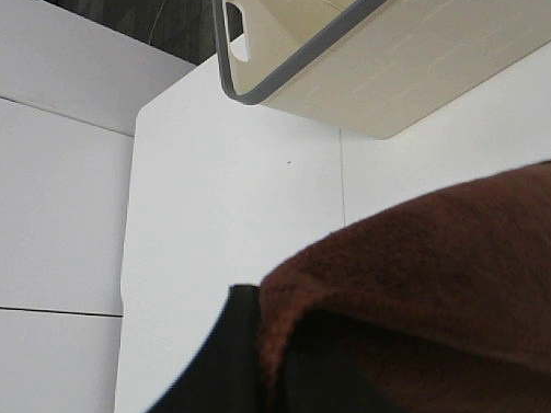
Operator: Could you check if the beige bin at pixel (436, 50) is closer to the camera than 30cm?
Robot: no
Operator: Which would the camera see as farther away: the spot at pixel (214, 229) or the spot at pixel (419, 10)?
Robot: spot at pixel (214, 229)
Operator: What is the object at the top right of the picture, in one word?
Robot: Bin
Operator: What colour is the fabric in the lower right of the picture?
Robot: Reddish brown
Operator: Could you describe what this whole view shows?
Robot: The camera looks at a tilted view of plain white surfaces with thin dark seams. A beige bin with a grey rim and a handle cutout sits at the top, and a piece of reddish-brown cloth fills the lower right. A dark, blurry shape is close to the camera at the bottom.
